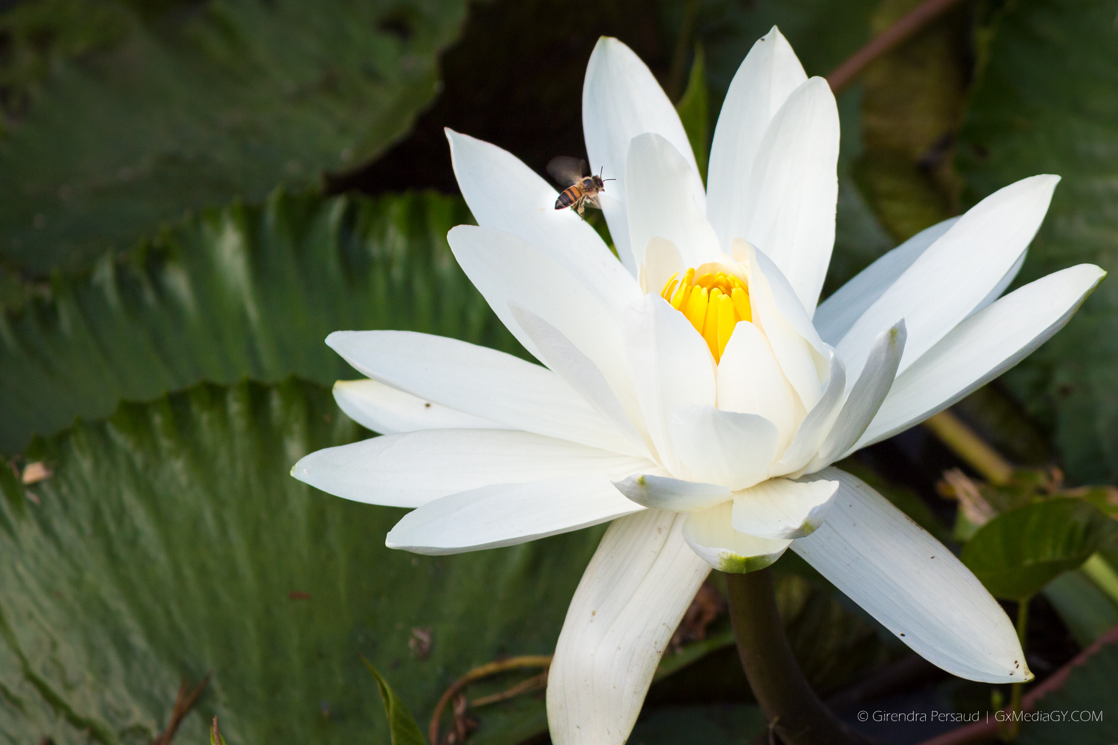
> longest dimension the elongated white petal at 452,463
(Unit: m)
0.075 meters
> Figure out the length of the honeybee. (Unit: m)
0.017 meters
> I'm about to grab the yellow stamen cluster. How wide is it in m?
0.017 meters
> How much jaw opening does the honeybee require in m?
0.011 meters
